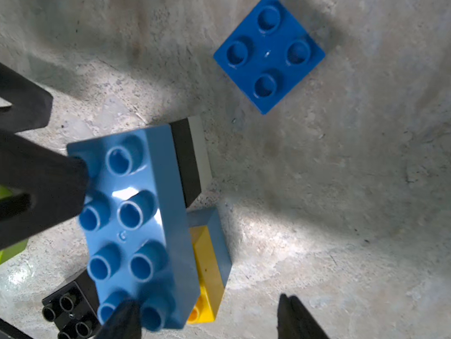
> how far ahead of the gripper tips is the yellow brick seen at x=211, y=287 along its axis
2.0 centimeters
